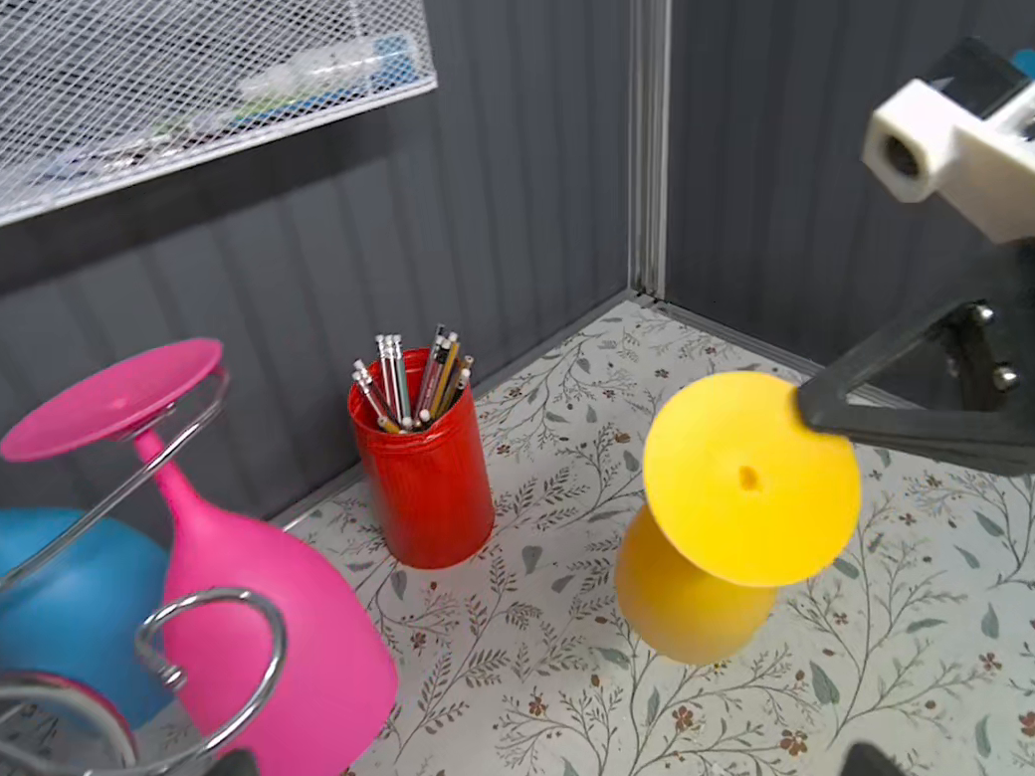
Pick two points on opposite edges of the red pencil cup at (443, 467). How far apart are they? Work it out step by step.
Real size ~ 9.7 cm
Opposite edges: (369, 482), (485, 460)
Apparent size = sqrt((485 - 369)**2 + (482 - 460)**2) = 118 px
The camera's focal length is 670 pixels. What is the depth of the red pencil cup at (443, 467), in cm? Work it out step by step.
Depth = focal length * real size / apparent size = 670 * 9.7 / 118 = 55.1 cm
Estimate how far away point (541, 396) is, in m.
0.781
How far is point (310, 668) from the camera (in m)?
0.277
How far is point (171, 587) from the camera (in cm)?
26.8
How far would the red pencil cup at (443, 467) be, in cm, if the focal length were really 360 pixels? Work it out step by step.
Depth = focal length * real size / apparent size = 360 * 9.7 / 118 = 29.6 cm
